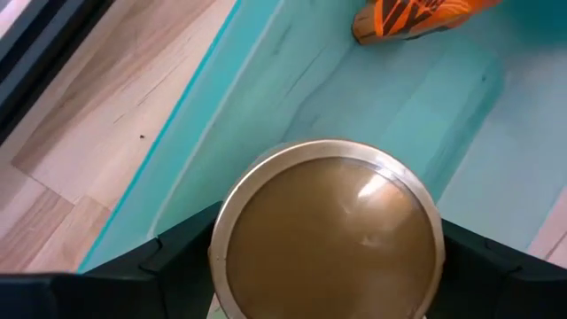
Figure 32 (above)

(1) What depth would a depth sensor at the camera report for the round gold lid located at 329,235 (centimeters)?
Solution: approximately 8 cm
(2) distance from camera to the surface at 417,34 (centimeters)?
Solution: approximately 16 cm
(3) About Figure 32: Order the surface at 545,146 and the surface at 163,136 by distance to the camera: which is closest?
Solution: the surface at 163,136
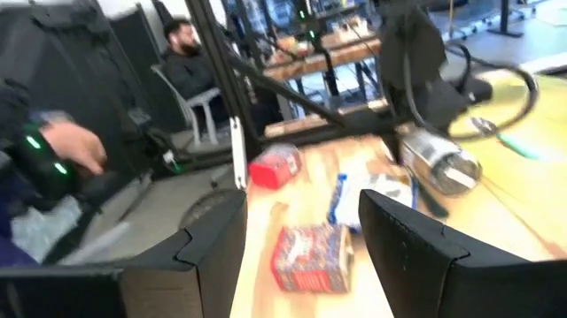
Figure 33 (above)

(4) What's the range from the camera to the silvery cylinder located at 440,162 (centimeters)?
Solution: approximately 34 cm
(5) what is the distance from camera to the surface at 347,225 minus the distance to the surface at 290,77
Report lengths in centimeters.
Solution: approximately -129 cm
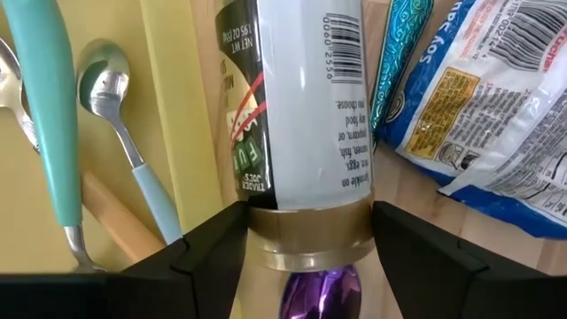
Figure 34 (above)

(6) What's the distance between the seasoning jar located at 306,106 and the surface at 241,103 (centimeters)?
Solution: approximately 2 cm
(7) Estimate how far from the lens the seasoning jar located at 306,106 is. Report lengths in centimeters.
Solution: approximately 9 cm
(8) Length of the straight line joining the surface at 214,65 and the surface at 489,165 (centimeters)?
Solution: approximately 13 cm
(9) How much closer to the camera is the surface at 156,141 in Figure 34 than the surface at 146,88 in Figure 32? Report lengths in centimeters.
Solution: 3 cm
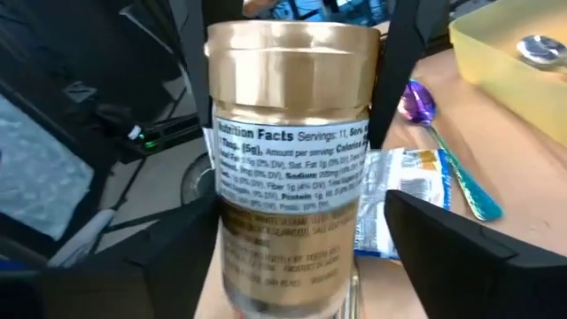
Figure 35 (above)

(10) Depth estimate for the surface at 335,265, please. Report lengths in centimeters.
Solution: approximately 10 cm
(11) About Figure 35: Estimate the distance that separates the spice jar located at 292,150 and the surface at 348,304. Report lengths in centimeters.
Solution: approximately 20 cm
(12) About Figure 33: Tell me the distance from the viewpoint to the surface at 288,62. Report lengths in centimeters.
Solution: approximately 169 cm
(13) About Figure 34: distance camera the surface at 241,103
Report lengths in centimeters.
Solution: approximately 10 cm
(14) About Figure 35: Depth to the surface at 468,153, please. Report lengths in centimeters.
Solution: approximately 29 cm
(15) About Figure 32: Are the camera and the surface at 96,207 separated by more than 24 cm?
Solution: no
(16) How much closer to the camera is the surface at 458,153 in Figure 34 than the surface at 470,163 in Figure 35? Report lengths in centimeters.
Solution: 15 cm
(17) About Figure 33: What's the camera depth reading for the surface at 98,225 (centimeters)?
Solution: approximately 237 cm
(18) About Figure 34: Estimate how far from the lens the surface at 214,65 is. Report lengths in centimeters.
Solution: approximately 15 cm
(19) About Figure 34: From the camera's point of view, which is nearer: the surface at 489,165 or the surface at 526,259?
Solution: the surface at 489,165
